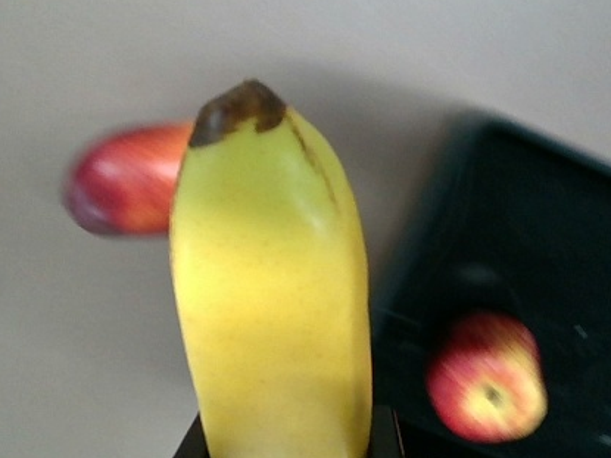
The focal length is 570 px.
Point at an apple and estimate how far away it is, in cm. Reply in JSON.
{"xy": [486, 376], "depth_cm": 31.7}
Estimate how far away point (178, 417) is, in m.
0.44
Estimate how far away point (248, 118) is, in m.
0.09
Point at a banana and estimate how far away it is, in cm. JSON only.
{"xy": [274, 349], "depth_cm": 10.5}
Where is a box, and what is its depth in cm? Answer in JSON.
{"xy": [549, 202], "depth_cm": 34.6}
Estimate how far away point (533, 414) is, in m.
0.32
